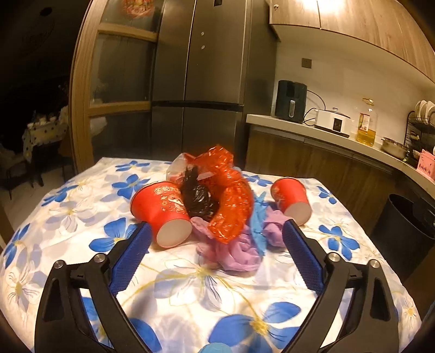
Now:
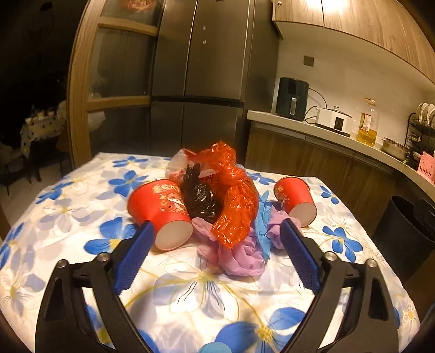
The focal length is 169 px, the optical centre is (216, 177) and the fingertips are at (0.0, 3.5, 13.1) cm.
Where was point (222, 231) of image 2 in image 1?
[218, 228]
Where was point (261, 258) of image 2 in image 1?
[256, 254]
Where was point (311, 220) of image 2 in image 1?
[306, 219]
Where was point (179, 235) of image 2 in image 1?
[179, 233]
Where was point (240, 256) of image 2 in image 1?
[236, 252]
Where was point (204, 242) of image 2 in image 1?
[202, 240]
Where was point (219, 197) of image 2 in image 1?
[216, 198]
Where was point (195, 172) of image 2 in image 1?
[193, 175]
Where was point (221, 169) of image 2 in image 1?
[218, 171]
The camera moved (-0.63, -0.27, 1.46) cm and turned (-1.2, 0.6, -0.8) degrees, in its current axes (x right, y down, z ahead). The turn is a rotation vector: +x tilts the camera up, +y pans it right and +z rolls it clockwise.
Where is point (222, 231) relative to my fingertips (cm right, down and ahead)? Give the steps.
In image 1: (218, 228)
Lens distortion: small
Without the rotation = (218, 228) rotated by (1.2, -0.6, 0.8) degrees = (216, 224)
Shift in y = 224 − 231 = -7 px, too small to triangulate
Depth by eye ≈ 14.8 cm
Right of the camera ≈ 0.6 cm
Down from the camera ≈ 4.9 cm
Offset = (right, down, depth) − fingertips = (0.6, 4.9, 14.8) − (0.0, 3.5, 13.1) = (0.6, 1.4, 1.7) cm
Would closing now pinch that exact spot? no
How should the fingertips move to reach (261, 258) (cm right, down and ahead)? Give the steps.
In image 1: (256, 254)
Lens distortion: too large to triangulate
Depth by eye ≈ 16.9 cm
Right of the camera ≈ 5.1 cm
Down from the camera ≈ 9.1 cm
Offset = (right, down, depth) − fingertips = (5.1, 9.1, 16.9) − (0.0, 3.5, 13.1) = (5.1, 5.6, 3.8) cm
Would closing now pinch that exact spot? no
